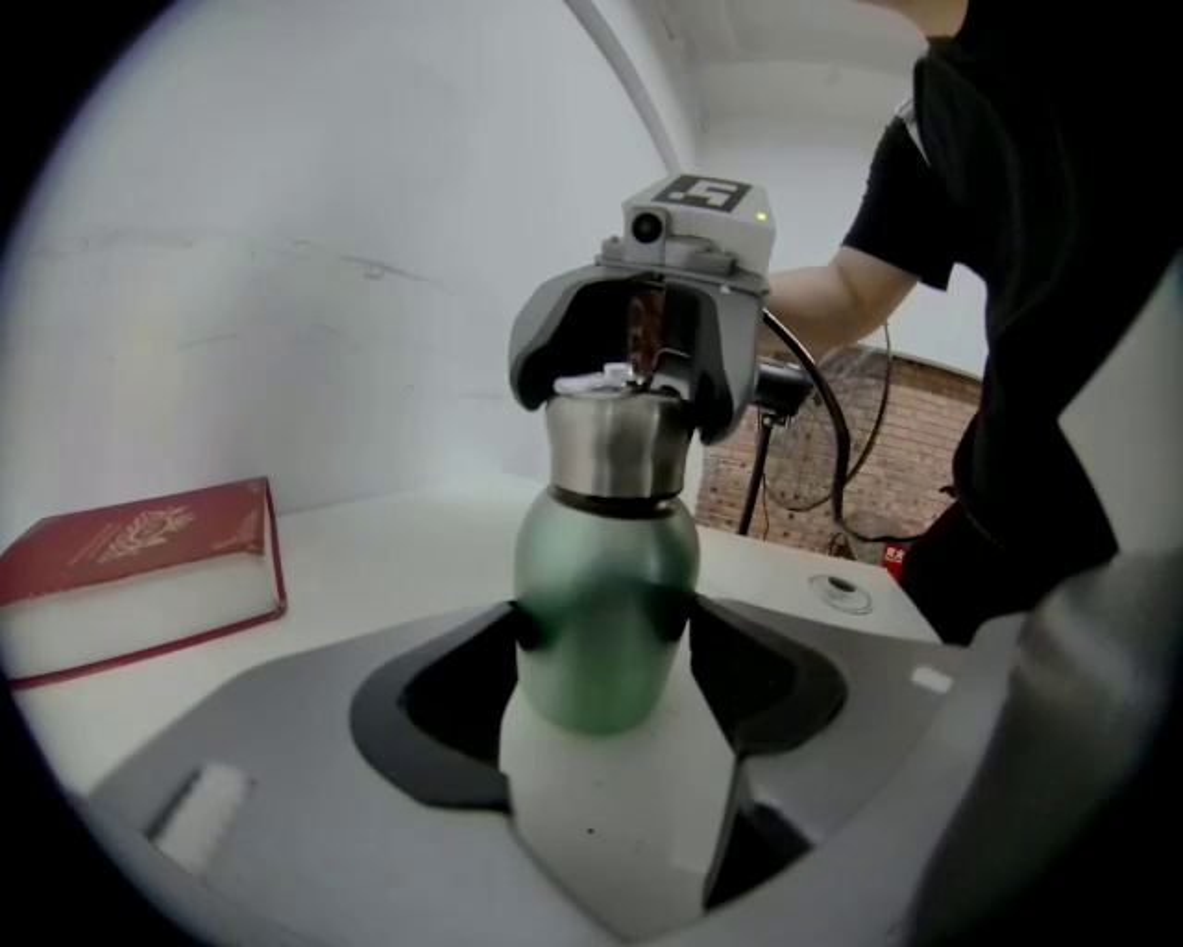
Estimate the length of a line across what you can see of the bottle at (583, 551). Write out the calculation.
Actual size ≈ 6.9 cm
Edges: (518, 542), (697, 569)
Size in the image = sqrt((697 - 518)^2 + (569 - 542)^2) = 181 px
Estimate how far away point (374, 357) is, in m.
0.272
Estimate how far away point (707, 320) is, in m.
0.096
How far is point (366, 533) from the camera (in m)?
0.221
